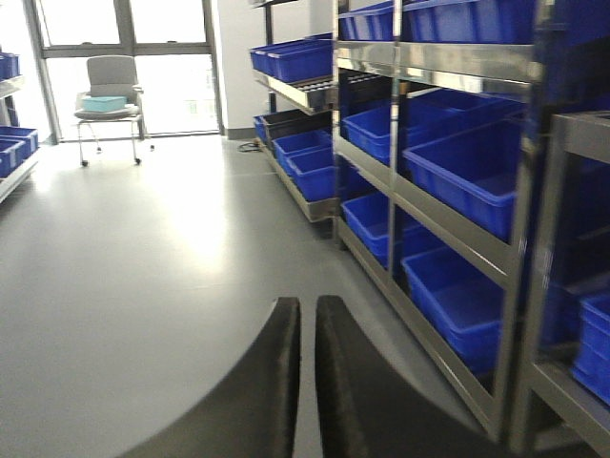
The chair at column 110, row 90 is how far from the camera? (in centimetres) About 433.9 cm
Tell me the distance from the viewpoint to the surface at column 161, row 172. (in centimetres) About 384.4 cm
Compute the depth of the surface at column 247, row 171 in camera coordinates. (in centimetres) About 379.8 cm
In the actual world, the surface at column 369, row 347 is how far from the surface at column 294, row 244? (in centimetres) About 237.4 cm
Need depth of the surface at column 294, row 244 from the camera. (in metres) About 2.459 m
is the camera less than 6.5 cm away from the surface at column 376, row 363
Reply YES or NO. NO
